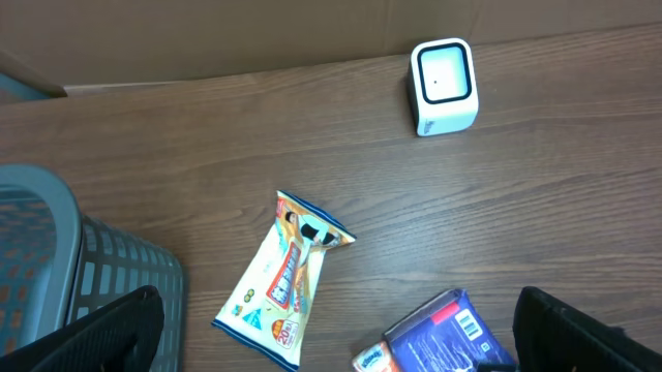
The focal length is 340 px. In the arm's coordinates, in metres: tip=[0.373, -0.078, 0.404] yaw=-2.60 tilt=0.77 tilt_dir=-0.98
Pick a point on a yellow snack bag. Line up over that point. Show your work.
Yellow snack bag: at (263, 315)
Spot straight below the gripper: (345, 296)
Offset right in the picture ≈ -0.112 m
Offset up in the picture ≈ -0.026 m
Picture right, in the arm's axes = (cos(yaw), sin(yaw)) = (cos(-2.60), sin(-2.60)) = (-0.857, -0.516)
Picture up, in the arm's axes = (-sin(yaw), cos(yaw)) = (0.516, -0.857)
Move = offset right * picture right + offset up * picture up = -0.112 * (-0.857, -0.516) + (-0.026) * (0.516, -0.857) = (0.083, 0.080) m
Target = tip + move = (0.373, -0.078) + (0.083, 0.080) = (0.456, 0.002) m
Distance to move = sqrt(0.083^2 + 0.080^2) = 0.115 m
Lined up before moving (within 0.02 m)? 0.115 >= 0.02, so no
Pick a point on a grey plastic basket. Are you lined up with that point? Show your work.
Grey plastic basket: at (74, 262)
Spot straight below the gripper: (345, 296)
Offset right in the picture ≈ -0.198 m
Offset up in the picture ≈ 0.024 m
Picture right, in the arm's axes = (cos(yaw), sin(yaw)) = (cos(-2.60), sin(-2.60)) = (-0.857, -0.516)
Picture up, in the arm's axes = (-sin(yaw), cos(yaw)) = (0.516, -0.857)
Move = offset right * picture right + offset up * picture up = -0.198 * (-0.857, -0.516) + 0.024 * (0.516, -0.857) = (0.182, 0.082) m
Target = tip + move = (0.373, -0.078) + (0.182, 0.082) = (0.555, 0.004) m
Distance to move = sqrt(0.182^2 + 0.082^2) = 0.200 m
Lined up (within 0.02 m)? 0.200 >= 0.02, so no
